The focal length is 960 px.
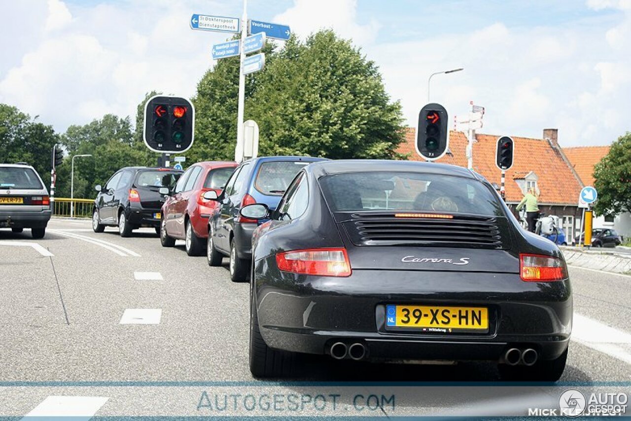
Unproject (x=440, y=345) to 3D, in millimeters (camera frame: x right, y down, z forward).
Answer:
(668, 720, 5125)

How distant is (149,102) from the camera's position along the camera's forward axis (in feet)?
84.0

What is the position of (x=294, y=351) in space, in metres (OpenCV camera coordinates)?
(-0.12, 0.79, 5.38)

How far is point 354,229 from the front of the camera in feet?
18.0

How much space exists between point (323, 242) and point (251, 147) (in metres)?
20.5

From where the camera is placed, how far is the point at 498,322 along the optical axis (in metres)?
5.18

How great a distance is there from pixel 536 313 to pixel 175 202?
40.2ft

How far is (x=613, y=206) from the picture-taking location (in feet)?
255

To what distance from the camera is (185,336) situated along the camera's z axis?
753cm

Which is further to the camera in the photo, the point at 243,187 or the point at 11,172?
the point at 11,172

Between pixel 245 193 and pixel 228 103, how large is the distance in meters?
48.3

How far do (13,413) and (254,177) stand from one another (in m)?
7.50

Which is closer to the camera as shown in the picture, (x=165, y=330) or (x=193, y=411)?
(x=193, y=411)

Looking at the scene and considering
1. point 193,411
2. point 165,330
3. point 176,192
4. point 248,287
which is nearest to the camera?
point 193,411

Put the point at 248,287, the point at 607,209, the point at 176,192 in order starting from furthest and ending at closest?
1. the point at 607,209
2. the point at 176,192
3. the point at 248,287

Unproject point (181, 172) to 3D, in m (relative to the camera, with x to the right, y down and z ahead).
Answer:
(-3.10, -0.86, 22.19)

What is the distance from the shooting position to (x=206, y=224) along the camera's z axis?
15.4 m

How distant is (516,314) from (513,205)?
71.2 m

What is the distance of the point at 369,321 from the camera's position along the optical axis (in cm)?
514

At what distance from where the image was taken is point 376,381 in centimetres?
587

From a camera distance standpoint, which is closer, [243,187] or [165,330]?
[165,330]

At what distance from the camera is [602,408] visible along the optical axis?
5.23 m

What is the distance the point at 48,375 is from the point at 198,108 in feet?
182
